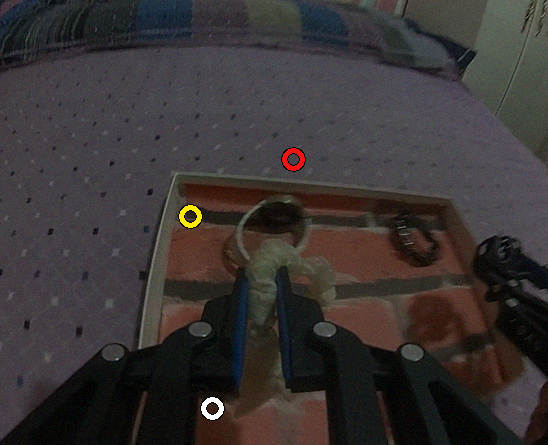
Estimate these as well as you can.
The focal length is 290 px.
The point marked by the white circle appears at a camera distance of 6.3 inches.
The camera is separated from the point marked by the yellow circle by 10.4 inches.
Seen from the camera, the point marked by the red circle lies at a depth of 13.9 inches.
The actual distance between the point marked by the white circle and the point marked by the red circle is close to 11.4 inches.
